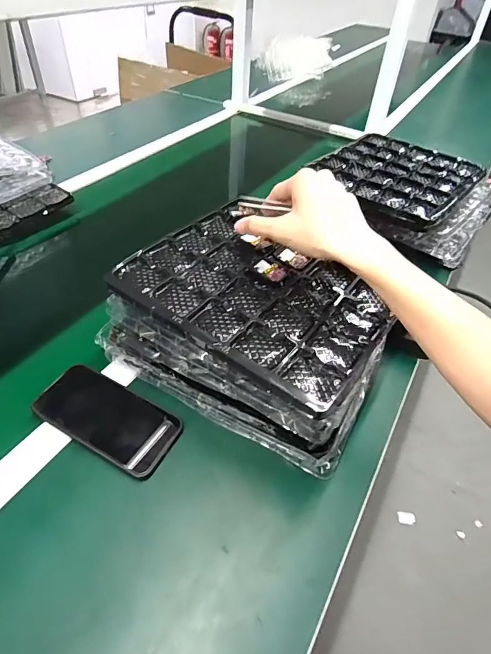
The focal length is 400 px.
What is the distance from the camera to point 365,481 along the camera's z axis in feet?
1.415

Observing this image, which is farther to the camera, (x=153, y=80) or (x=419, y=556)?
(x=153, y=80)

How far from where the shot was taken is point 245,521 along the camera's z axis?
39.5 cm

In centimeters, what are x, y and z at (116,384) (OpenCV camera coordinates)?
(-15.3, 6.8, 47.2)

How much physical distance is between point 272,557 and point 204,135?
1.306 m

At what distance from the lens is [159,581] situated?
0.353m

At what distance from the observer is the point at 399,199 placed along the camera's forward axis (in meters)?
0.663

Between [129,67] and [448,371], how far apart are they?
2245 millimetres

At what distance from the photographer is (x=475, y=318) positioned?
364 millimetres

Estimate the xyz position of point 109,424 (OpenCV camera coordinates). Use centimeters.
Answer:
(-14.5, 10.3, 42.4)

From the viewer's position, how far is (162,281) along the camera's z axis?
0.454 metres

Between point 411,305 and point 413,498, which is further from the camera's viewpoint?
point 413,498

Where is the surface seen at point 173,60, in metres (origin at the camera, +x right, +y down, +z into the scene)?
(-0.415, -1.543, 2.231)

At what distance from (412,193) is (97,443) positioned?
2.063 feet

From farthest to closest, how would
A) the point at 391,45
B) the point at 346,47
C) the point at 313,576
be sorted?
the point at 346,47 > the point at 391,45 > the point at 313,576

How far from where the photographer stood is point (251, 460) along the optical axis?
437mm

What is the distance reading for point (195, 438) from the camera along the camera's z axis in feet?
1.484

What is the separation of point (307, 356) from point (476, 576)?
103.1 centimetres

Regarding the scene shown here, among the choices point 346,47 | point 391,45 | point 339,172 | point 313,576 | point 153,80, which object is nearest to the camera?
point 313,576

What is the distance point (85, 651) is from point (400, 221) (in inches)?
25.50

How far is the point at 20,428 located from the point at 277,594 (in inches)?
13.52

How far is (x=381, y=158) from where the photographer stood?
0.788 metres

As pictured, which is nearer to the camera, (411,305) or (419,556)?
(411,305)
